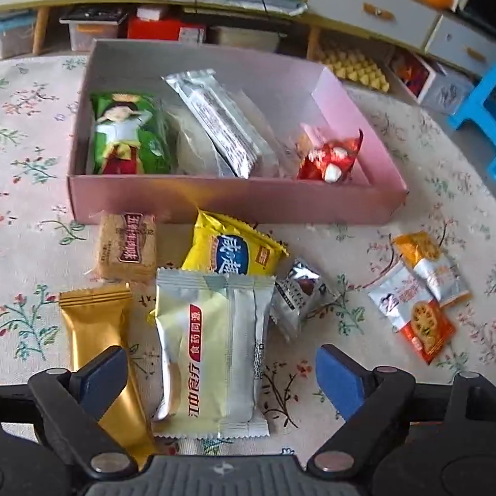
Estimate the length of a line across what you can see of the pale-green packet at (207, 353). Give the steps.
True span ≈ 5.1 cm
Opposite edges: (162, 351), (264, 356)
Span in pixels = √((264 − 162)² + (356 − 351)²) = 102 px
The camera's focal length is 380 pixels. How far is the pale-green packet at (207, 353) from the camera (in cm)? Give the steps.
Distance = focal length × true span ÷ span in pixels = 380 × 5.1 ÷ 102 = 19.0 cm
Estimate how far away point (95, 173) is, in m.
0.216
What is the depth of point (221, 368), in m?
0.181
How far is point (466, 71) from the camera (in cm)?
107.7
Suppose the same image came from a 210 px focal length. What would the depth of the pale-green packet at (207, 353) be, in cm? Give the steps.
Distance = focal length × true span ÷ span in pixels = 210 × 5.1 ÷ 102 = 10.5 cm
